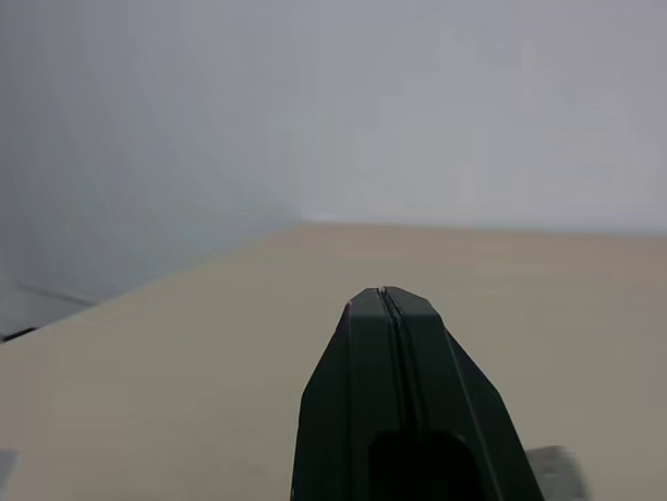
Query: I need to know: is point 135,119 over 1000mm from the camera? Yes or no?
Result: No
Query: So which is further, point 89,10 or point 482,414?
Result: Point 89,10 is the more distant one.
Query: Compute the depth of point 63,10 in camera coordinates. (in millimeters)
Result: 836mm.
Query: I want to know how far point 89,10 is from point 124,136. (in millimeters)
Result: ~239mm
